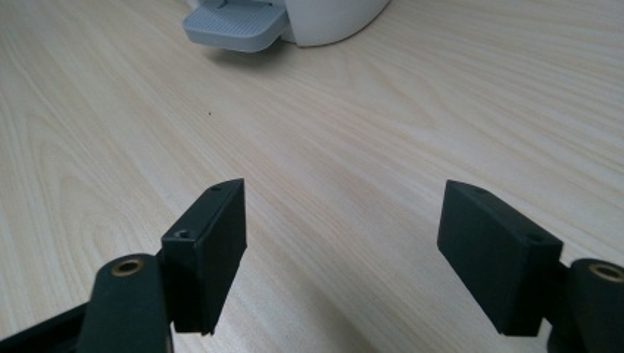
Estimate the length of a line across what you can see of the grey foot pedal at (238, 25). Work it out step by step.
Actual size ~ 6.9 cm
Endpoints: (184, 25), (287, 25)
Size in the image = 287 - 184 = 103 px
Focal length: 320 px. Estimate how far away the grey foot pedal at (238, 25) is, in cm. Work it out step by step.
Distance = focal length * actual size / size in the image = 320 * 6.9 / 103 = 21.4 cm
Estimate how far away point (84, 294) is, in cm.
15.0
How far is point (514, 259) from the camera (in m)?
0.068
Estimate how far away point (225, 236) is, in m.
0.081
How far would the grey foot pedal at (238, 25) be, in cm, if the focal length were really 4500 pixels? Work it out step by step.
Distance = focal length * actual size / size in the image = 4500 * 6.9 / 103 = 301.5 cm
